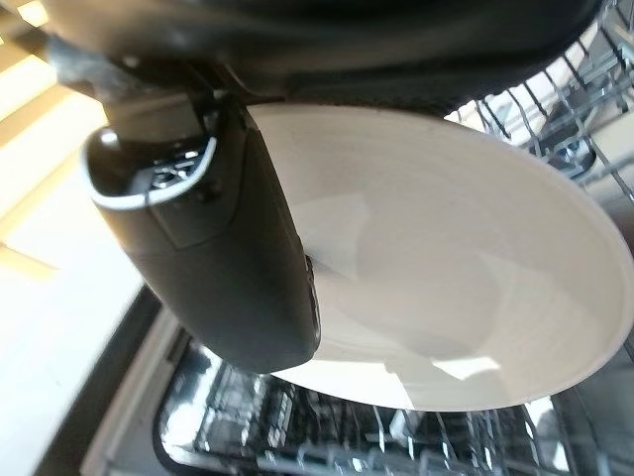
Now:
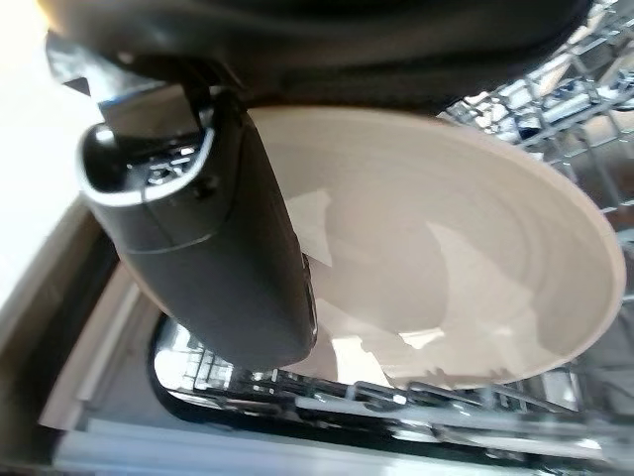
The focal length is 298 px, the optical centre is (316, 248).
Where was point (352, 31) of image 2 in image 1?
on the gripper
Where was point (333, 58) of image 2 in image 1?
on the gripper
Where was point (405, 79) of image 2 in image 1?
on the gripper
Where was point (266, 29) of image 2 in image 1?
on the gripper
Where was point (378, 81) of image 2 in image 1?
on the gripper
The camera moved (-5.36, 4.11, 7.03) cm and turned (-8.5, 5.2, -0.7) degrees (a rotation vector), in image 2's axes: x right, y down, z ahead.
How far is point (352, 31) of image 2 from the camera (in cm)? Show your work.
In image 1: it moves with the camera, so can't triangulate
Depth by eye: about 4.5 cm
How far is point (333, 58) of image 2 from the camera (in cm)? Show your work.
In image 1: it moves with the camera, so can't triangulate
Depth by eye: about 5.0 cm
